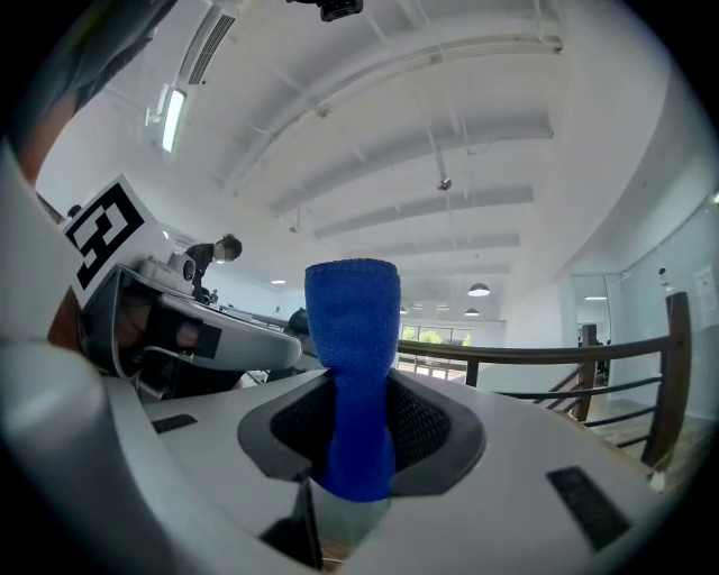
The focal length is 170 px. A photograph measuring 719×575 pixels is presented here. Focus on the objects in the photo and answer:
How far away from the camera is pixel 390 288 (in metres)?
0.096

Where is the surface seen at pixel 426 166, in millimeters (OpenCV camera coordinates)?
(1058, -1964, 2297)

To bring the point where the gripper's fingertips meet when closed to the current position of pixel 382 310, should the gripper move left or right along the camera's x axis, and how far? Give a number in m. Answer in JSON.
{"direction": "right", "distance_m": 0.019}

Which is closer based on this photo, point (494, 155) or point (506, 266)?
point (494, 155)

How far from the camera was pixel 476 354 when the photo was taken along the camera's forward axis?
70.4cm

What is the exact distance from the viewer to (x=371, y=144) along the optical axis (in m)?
2.053

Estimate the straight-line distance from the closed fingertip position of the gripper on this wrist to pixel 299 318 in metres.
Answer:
1.087

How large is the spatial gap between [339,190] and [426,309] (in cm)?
516.3

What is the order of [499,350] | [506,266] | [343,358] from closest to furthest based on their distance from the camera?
[343,358] < [499,350] < [506,266]

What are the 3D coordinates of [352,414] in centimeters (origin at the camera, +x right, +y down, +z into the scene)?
(-0.5, 8.1, 9.4)

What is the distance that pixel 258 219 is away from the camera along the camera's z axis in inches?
144.38

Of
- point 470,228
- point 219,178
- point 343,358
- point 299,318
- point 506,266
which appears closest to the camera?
point 343,358

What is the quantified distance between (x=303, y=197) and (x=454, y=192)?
2.940 meters

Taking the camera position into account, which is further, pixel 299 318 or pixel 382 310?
pixel 299 318

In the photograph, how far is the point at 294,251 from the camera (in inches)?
196.11

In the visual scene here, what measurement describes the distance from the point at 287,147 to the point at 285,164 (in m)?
0.365

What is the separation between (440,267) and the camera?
4.967 metres

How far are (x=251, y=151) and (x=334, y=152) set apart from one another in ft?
4.392

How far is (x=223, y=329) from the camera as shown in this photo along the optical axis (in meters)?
0.080

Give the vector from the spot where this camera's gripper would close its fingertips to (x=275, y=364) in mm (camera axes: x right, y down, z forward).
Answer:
(-54, 2, 3)

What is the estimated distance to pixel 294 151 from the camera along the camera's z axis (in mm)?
2197

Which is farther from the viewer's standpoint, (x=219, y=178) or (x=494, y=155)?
(x=219, y=178)

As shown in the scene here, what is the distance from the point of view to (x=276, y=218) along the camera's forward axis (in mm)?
3727

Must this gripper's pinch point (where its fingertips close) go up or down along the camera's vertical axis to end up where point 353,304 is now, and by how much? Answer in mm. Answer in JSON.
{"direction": "up", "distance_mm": 44}

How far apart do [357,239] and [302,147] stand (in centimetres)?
273.8

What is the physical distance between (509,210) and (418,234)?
82.26 inches

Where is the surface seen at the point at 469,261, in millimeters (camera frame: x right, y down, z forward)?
(3032, -776, 4268)
